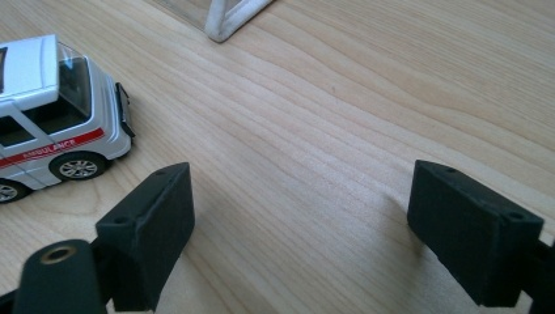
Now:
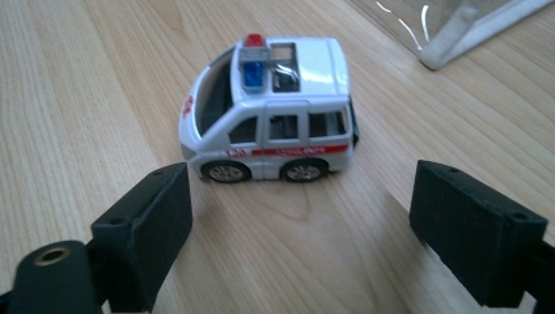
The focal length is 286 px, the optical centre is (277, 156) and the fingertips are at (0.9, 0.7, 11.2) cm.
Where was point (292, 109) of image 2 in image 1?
[1, 111]
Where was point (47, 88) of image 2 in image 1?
out of view
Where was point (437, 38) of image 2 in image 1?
[210, 13]
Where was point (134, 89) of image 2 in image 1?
out of view
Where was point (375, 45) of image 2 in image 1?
[167, 32]
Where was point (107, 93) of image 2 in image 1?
out of view
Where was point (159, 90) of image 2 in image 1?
out of view
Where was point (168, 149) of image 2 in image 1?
out of view
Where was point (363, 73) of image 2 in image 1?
[154, 61]
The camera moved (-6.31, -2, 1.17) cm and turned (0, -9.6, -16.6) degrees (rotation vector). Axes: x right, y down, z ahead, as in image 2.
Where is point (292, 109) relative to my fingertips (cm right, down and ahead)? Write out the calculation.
In image 1: (1, 111)
Lens distortion: small
With the camera's turn undone = (1, 111) rotated by (0, 9.6, 16.6) degrees = (101, 55)
Disparity in x = 101 − 292 = -191 px
Pixels from centre = 101 − 277 = -176 px
Depth = (focal length × move right − pixels from centre × move ahead) / disparity = (286 × (-6.31) − (-176) × 1.17) / (-191) = (-1804.66 − (-205.92)) / (-191) = -1598.74 / (-191) = 8.4 cm
Right of the camera = (x − centre x) × depth / focal length = (292 − 277) × 8.4 / 286 = 0.4 cm
Down from the camera = (y − centre y) × depth / focal length = (109 − 156) × 8.4 / 286 = -1.4 cm
Offset = (right, down, depth) − fingertips = (0.4, -1.4, 8.4) − (0.9, 0.7, 11.2) = (-0.5, -2.1, -2.8) cm
Is that point where the fingertips would close? no
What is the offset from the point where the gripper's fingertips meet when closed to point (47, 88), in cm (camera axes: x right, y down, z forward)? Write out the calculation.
In image 1: out of view, so can't triangulate
Estimated depth ≈ 13.5 cm
Right of the camera ≈ -11.0 cm
Down from the camera ≈ -3.3 cm
Offset = (right, down, depth) − fingertips = (-11.0, -3.3, 13.5) − (0.9, 0.7, 11.2) = (-11.9, -4.0, 2.3) cm
Is that point where the fingertips would close? no
